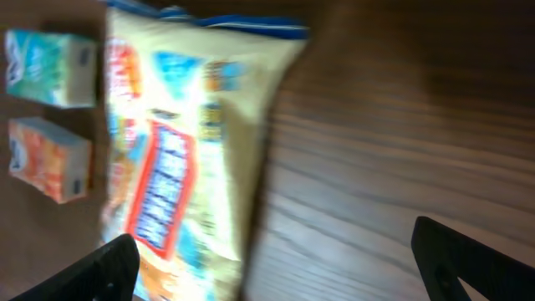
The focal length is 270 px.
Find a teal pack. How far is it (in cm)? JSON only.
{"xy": [51, 58], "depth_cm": 19.4}
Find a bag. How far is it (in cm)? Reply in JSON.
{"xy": [196, 70], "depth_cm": 13.4}
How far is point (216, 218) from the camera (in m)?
0.16
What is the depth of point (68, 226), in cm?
27.0
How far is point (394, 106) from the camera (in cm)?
14.3
